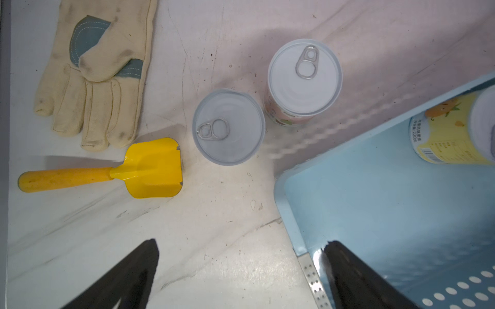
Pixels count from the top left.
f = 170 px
L/R of the pink can w.r.t. gripper: Right.
left or right the glove: Left.
fingertips → the scoop: 0.19 m.
fingertip plane to the pink can: 0.13 m.
